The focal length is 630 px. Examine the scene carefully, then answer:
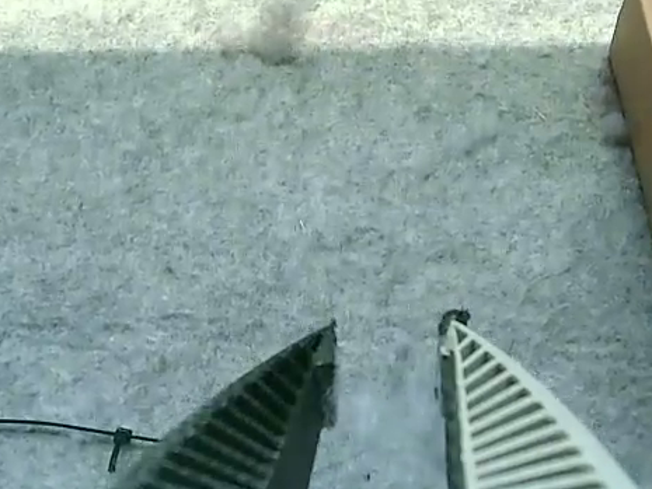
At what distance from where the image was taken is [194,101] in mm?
259

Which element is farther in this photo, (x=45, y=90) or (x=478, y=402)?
(x=45, y=90)

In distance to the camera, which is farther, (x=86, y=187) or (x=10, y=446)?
(x=86, y=187)

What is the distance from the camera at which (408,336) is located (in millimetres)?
211

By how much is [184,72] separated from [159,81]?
1.1 centimetres

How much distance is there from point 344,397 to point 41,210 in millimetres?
139

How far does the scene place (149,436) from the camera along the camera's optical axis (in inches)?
8.38

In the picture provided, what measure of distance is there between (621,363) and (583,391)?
15mm

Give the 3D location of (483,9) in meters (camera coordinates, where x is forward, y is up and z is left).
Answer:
(0.254, 0.095, -0.063)

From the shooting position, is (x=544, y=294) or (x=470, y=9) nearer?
(x=544, y=294)

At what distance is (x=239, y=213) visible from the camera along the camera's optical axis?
0.779ft

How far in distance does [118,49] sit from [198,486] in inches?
9.02

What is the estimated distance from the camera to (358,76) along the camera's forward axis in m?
0.251

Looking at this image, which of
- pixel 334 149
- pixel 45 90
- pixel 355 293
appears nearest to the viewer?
pixel 355 293

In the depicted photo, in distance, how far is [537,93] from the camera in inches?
9.31

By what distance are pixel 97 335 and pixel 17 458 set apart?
0.155 ft

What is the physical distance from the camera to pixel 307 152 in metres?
0.242

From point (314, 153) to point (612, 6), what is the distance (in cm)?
13.0

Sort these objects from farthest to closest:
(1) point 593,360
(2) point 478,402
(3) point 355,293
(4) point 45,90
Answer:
1. (4) point 45,90
2. (3) point 355,293
3. (1) point 593,360
4. (2) point 478,402

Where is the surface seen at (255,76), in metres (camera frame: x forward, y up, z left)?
(0.259, 0.068, 0.028)

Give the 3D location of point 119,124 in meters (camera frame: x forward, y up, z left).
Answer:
(0.260, 0.049, 0.083)

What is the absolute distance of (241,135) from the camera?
0.820 feet

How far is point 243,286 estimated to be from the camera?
0.227 metres
